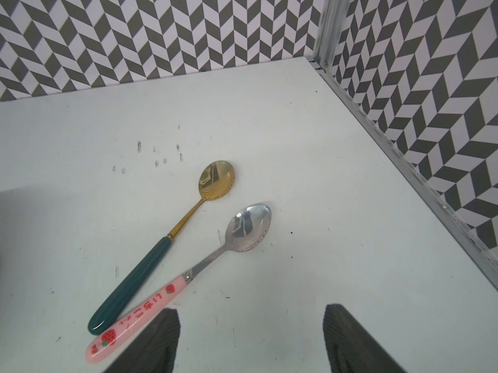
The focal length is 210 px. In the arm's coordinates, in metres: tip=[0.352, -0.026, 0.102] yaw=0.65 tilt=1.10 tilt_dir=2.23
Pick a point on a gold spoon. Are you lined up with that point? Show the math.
Gold spoon: at (216, 179)
Going straight down, the gripper lands at: (241, 333)
Error right in the image ≈ -0.025 m
Error up in the image ≈ 0.140 m
Image right, in the arm's axes = (cos(yaw), sin(yaw)) = (cos(0.65), sin(0.65)) = (0.796, 0.605)
Image up, in the arm's axes = (-sin(yaw), cos(yaw)) = (-0.605, 0.796)
Move = error right × image right + error up × image up = -0.025 × (0.796, 0.605) + 0.140 × (-0.605, 0.796) = (-0.105, 0.096) m
Target = tip + move = (0.352, -0.026) + (-0.105, 0.096) = (0.247, 0.070) m
Distance to move = √((-0.105)² + 0.096²) = 0.142 m
Lined up (within 0.02 m)? 0.142 ≥ 0.02, so no
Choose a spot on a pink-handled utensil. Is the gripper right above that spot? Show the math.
Pink-handled utensil: at (248, 226)
Going straight down, the gripper lands at: (241, 333)
Error right in the image ≈ 0.009 m
Error up in the image ≈ 0.084 m
Image right, in the arm's axes = (cos(yaw), sin(yaw)) = (cos(0.65), sin(0.65)) = (0.796, 0.605)
Image up, in the arm's axes = (-sin(yaw), cos(yaw)) = (-0.605, 0.796)
Move = error right × image right + error up × image up = 0.009 × (0.796, 0.605) + 0.084 × (-0.605, 0.796) = (-0.044, 0.072) m
Target = tip + move = (0.352, -0.026) + (-0.044, 0.072) = (0.308, 0.046) m
Distance to move = √((-0.044)² + 0.072²) = 0.084 m
Lined up (within 0.02 m)? 0.084 ≥ 0.02, so no
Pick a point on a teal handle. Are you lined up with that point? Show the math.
Teal handle: at (111, 307)
Going straight down, the gripper lands at: (241, 333)
Error right in the image ≈ -0.109 m
Error up in the image ≈ 0.015 m
Image right, in the arm's axes = (cos(yaw), sin(yaw)) = (cos(0.65), sin(0.65)) = (0.796, 0.605)
Image up, in the arm's axes = (-sin(yaw), cos(yaw)) = (-0.605, 0.796)
Move = error right × image right + error up × image up = -0.109 × (0.796, 0.605) + 0.015 × (-0.605, 0.796) = (-0.096, -0.054) m
Target = tip + move = (0.352, -0.026) + (-0.096, -0.054) = (0.256, -0.080) m
Distance to move = √((-0.096)² + (-0.054)²) = 0.110 m
Lined up (within 0.02 m)? 0.110 ≥ 0.02, so no
